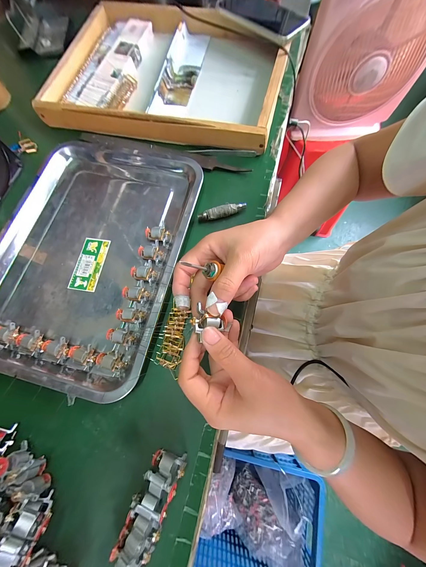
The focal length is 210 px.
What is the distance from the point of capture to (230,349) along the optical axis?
0.17 meters

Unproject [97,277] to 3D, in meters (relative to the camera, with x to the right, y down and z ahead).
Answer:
(-0.162, -0.009, 0.297)

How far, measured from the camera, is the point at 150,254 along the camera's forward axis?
286 millimetres

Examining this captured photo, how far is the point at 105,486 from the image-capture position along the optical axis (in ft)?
0.74

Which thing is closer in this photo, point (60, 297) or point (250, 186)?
point (60, 297)

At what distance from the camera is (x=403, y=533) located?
20.0 cm

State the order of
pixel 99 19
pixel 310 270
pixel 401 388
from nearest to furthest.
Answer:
1. pixel 401 388
2. pixel 310 270
3. pixel 99 19

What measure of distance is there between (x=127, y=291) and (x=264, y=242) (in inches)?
7.31

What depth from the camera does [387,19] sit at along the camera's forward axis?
482 mm

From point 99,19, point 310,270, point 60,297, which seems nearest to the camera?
point 60,297

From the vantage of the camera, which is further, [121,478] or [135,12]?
[135,12]

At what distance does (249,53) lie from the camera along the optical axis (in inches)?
16.03

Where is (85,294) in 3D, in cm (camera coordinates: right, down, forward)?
(-17.4, 1.5, 28.9)

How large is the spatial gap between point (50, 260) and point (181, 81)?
1.338 ft

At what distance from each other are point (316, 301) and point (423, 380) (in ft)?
0.63

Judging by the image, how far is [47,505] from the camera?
21.5 cm

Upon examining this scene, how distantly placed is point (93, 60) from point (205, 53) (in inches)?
8.71

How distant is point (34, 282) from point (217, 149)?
1.110 ft

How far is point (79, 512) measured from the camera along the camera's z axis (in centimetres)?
21.9

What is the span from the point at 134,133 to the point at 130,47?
215mm

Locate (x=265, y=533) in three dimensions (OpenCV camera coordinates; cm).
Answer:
(16.5, 79.0, 66.8)

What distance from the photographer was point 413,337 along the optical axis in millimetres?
176

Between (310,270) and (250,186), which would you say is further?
(310,270)
